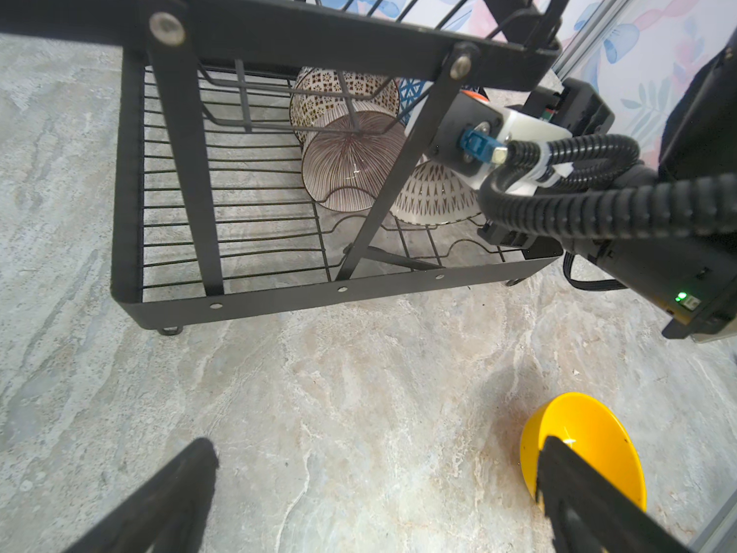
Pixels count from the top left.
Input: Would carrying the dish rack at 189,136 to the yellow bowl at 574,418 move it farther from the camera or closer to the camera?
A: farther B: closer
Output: A: farther
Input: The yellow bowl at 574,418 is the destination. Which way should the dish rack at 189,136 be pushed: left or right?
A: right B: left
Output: A: right
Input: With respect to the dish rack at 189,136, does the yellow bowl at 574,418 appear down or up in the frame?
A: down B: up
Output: A: down
